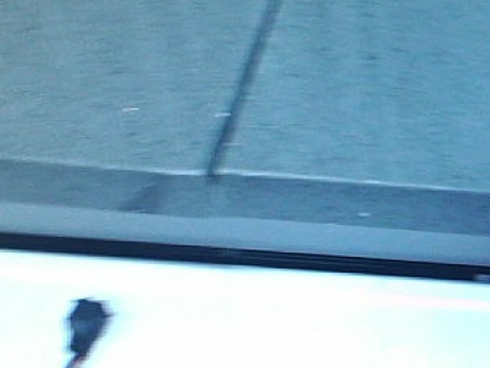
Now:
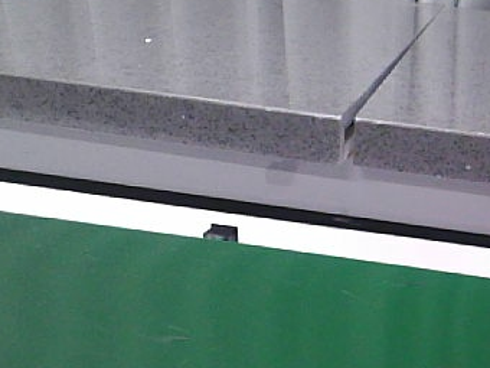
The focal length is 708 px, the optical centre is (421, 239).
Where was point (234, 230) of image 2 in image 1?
[99, 308]
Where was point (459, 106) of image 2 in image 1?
[349, 116]
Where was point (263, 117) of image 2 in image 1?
[105, 175]
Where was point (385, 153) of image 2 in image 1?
[265, 204]
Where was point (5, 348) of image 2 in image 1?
out of view
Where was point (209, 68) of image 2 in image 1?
[35, 75]
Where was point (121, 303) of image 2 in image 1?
out of view
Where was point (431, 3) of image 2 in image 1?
out of view
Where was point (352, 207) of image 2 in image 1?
[239, 244]
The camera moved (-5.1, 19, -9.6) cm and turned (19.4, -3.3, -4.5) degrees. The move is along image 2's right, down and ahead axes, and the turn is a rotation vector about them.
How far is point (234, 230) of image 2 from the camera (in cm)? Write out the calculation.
Same point in image 1: (99, 308)
Lens distortion: small
Without the rotation = (99, 308) rotated by (-19.4, 3.3, 4.5) degrees = (107, 536)
Disparity in y = 536 - 230 = 306 px
Pixels from centre = 536 - 239 = 297 px
Depth = (focal length * move down - pixels from centre * move ahead) / disparity = (708 * 19 - 297 * (-9.6)) / 306 = (13452 - (-2851.2)) / 306 = 16303.2 / 306 = 53.3 cm
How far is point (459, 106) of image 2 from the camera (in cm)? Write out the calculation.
Same point in image 1: (349, 116)
Lens distortion: small
Without the rotation = (349, 116) rotated by (-19.4, 3.3, 4.5) degrees = (391, 354)
Disparity in y = 354 - 106 = 248 px
Pixels from centre = 354 - 239 = 115 px
Depth = (focal length * move down - pixels from centre * move ahead) / disparity = (708 * 19 - 115 * (-9.6)) / 248 = (13452 - (-1104)) / 248 = 14556 / 248 = 58.7 cm
